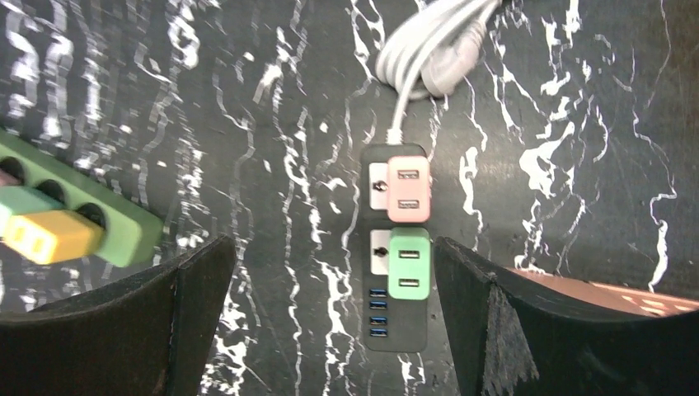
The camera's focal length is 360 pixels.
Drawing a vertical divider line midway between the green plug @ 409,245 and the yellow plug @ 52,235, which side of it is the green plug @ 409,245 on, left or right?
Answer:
Right.
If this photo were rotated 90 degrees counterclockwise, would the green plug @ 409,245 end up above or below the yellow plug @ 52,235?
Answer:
Above.
